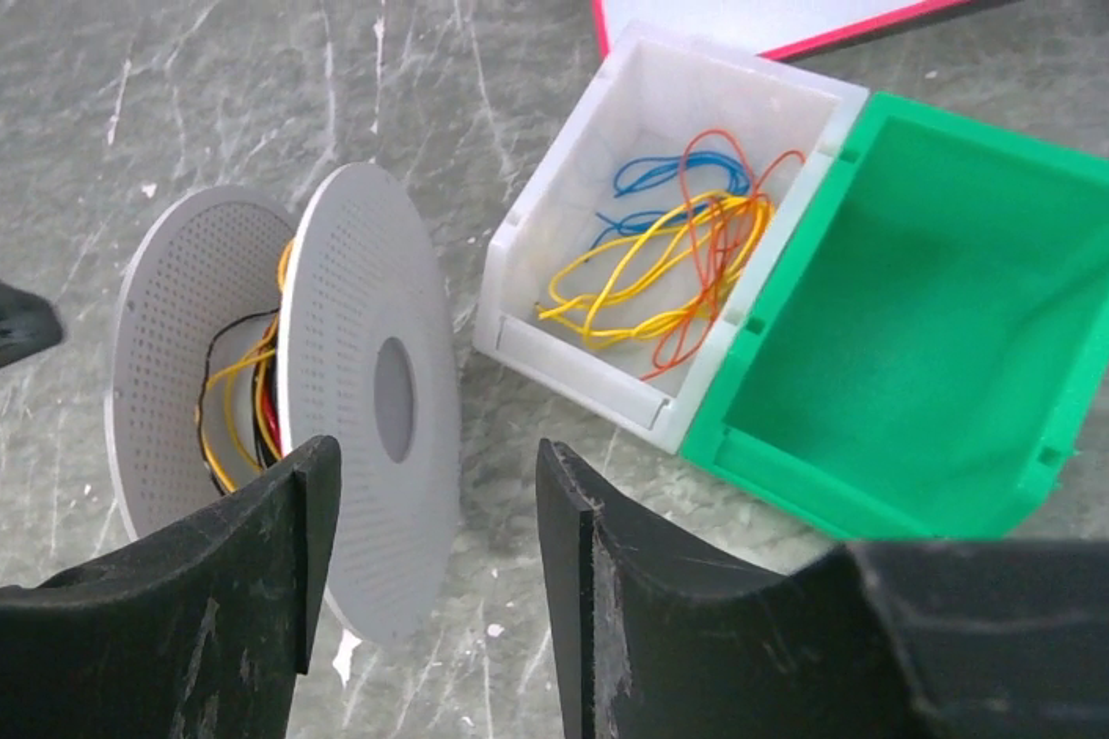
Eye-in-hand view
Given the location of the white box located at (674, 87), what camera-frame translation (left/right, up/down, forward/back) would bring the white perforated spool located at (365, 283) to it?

Right 14.9 centimeters, up 11.7 centimeters and forward 10.0 centimeters

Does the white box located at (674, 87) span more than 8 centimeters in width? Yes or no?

Yes

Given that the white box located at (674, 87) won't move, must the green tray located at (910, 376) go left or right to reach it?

Left

